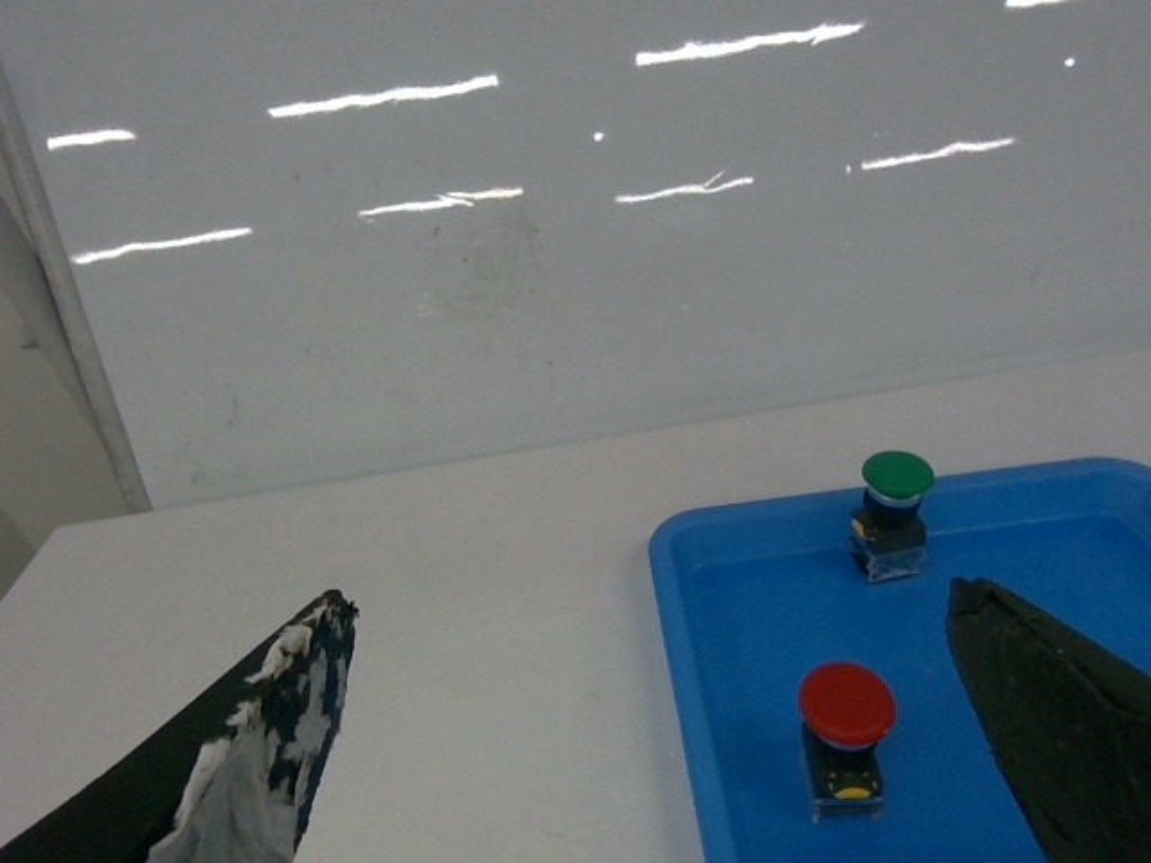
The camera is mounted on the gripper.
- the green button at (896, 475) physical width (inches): 1.5
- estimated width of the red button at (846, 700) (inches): 1.4
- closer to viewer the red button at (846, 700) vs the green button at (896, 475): red button
